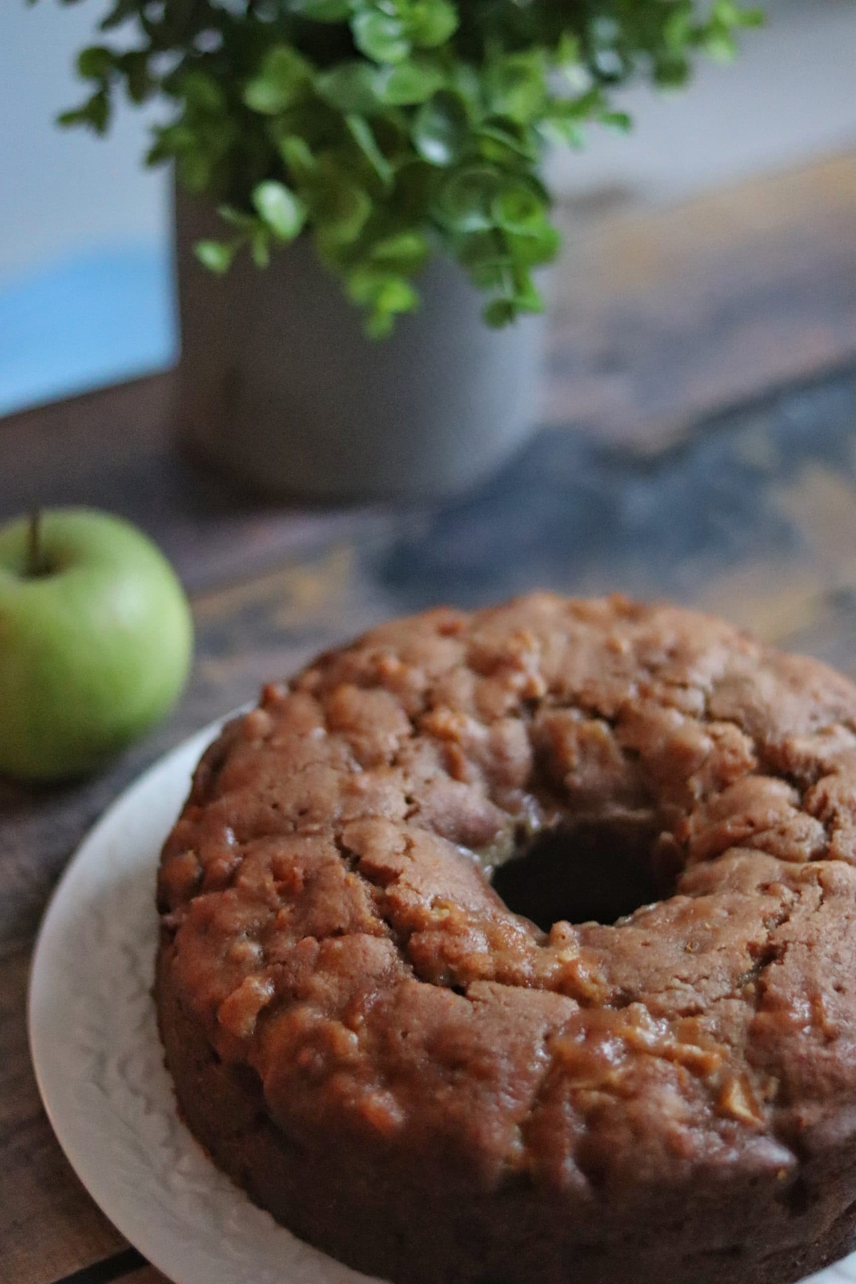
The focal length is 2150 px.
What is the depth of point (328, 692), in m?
0.611
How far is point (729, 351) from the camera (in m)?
0.891
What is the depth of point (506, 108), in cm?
67.5
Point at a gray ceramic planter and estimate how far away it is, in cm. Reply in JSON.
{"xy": [343, 381], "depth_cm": 76.8}
